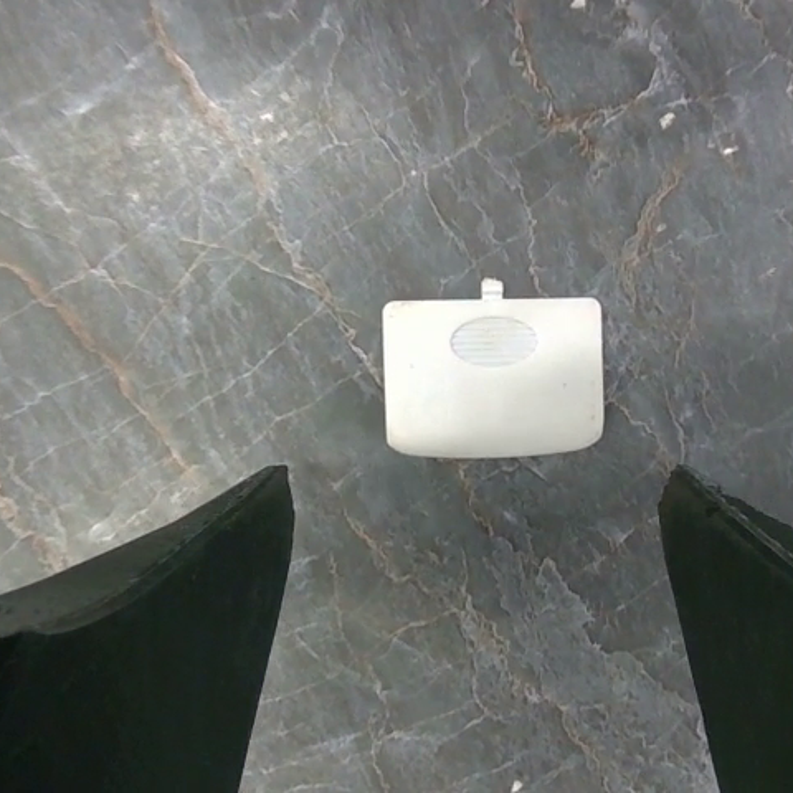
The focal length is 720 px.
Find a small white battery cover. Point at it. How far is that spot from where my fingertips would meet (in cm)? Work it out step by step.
Where the fingertips would meet: at (476, 479), depth ~ 15.0 cm
Small white battery cover: at (494, 375), depth ~ 16.0 cm
Forward = object depth - fingertip depth = 16.0 - 15.0 = 1.0 cm
Right of the fingertips ~ 0.4 cm
Down from the fingertips ~ -2.2 cm
Total distance = sqrt(forward**2 + right**2 + down**2) = sqrt(1.0**2 + 0.4**2 + (-2.2)**2) = 2.4 cm
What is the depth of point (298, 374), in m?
0.160
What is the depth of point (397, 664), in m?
0.174
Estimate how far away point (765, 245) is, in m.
0.164
